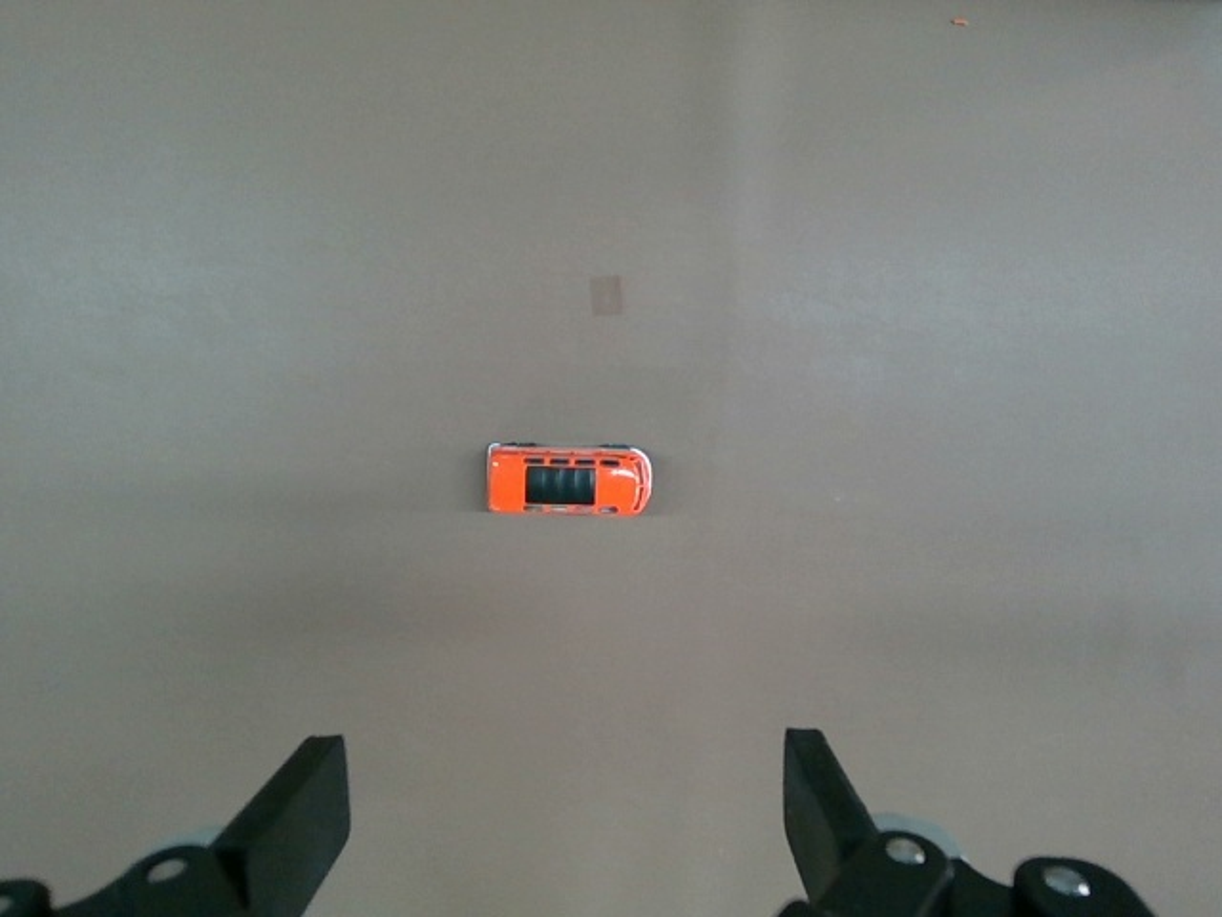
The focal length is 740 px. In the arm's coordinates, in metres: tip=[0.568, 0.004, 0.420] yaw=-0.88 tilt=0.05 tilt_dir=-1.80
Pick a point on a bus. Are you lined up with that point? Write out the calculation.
Bus: at (568, 480)
Going straight down, the gripper lands at: (589, 488)
Error right in the picture ~ -0.016 m
Error up in the picture ~ 0.006 m
Picture right, in the arm's axes = (cos(yaw), sin(yaw)) = (cos(-0.88), sin(-0.88)) = (0.637, -0.771)
Picture up, in the arm's axes = (-sin(yaw), cos(yaw)) = (0.771, 0.637)
Move = error right * picture right + error up * picture up = -0.016 * (0.637, -0.771) + 0.006 * (0.771, 0.637) = (-0.006, 0.016) m
New position = tip + move = (0.568, 0.004) + (-0.006, 0.016) = (0.562, 0.020) m
Distance to move = sqrt((-0.006)**2 + 0.016**2) = 0.017 m
Lined up (within 0.02 m)? 0.017 < 0.02, so yes
